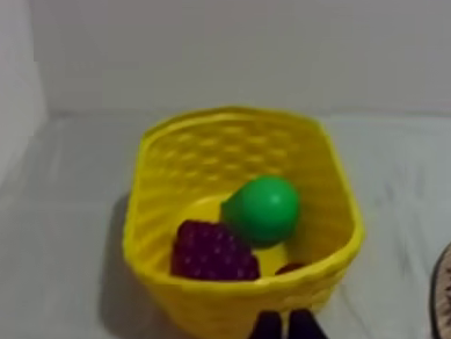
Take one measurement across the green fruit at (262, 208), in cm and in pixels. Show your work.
Actual size ≈ 7.1 cm
Edges: (241, 186), (289, 235)
Apparent size = √((289 - 241)² + (235 - 186)²) = 69 px
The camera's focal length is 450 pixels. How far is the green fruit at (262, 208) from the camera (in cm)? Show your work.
Depth = focal length · actual size / apparent size = 450 · 7.1 / 69 = 46.3 cm
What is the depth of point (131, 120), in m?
0.675
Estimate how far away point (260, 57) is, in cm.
64.0
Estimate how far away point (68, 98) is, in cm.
66.8
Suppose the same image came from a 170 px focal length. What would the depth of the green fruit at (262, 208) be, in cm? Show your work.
Depth = focal length · actual size / apparent size = 170 · 7.1 / 69 = 17.5 cm
